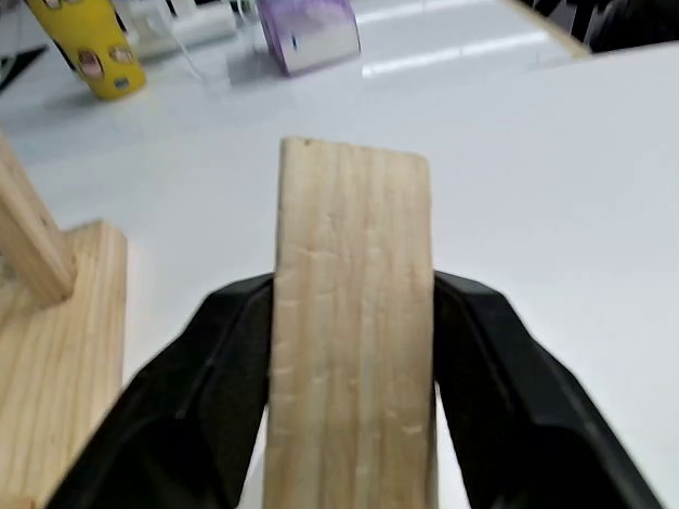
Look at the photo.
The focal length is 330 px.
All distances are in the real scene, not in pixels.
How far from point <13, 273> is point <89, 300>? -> about 3 in
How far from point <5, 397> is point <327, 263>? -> about 8 in
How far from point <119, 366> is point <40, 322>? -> about 2 in
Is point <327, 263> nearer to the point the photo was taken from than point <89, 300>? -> yes
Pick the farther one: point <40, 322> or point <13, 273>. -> point <13, 273>
